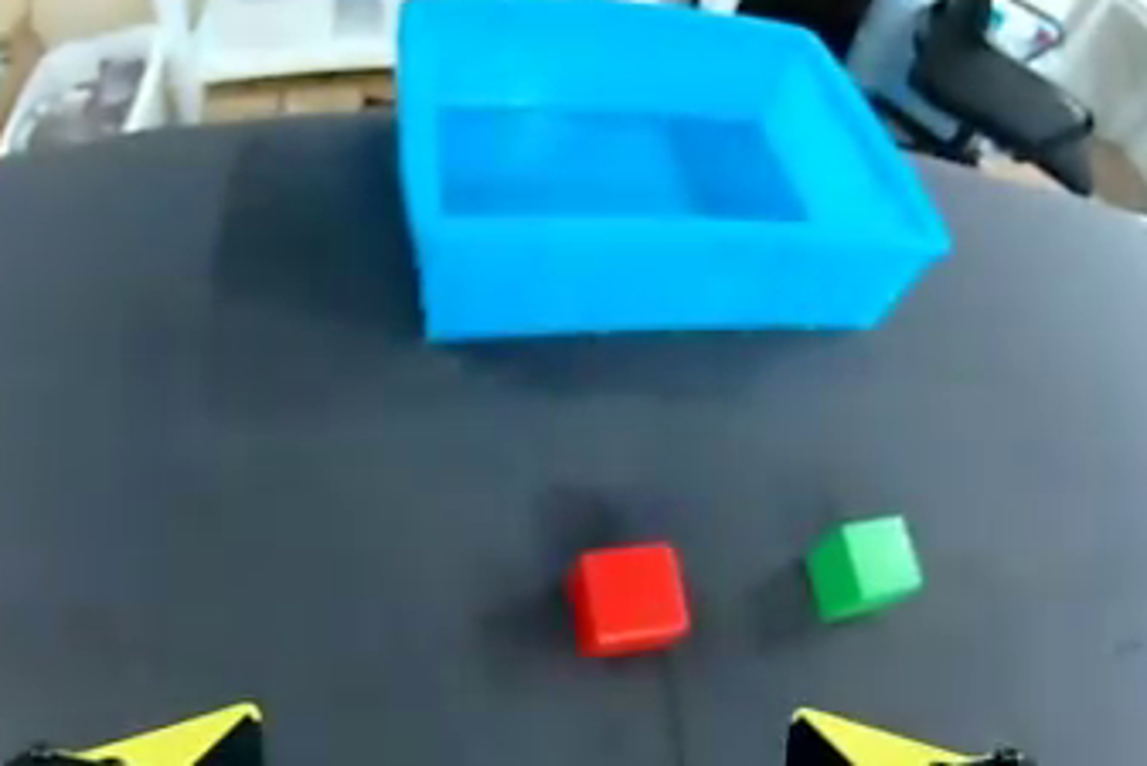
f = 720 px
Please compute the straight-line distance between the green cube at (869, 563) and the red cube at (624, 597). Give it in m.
0.097 m
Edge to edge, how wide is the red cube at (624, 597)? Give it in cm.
3.7 cm
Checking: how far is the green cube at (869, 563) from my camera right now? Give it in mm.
241 mm
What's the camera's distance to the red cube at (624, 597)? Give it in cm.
22.4 cm
